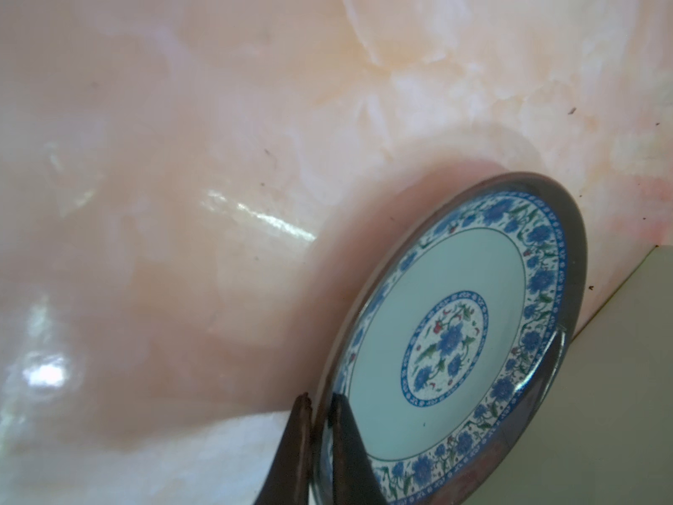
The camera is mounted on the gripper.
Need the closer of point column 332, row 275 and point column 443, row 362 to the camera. Point column 332, row 275
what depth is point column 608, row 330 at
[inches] 8.0 inches
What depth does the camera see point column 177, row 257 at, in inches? 2.7 inches
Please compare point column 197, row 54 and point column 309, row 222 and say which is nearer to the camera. Point column 197, row 54
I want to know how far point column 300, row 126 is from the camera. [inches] 2.9 inches
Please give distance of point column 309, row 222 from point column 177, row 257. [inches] 1.4 inches
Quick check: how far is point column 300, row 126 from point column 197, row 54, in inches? 1.1 inches
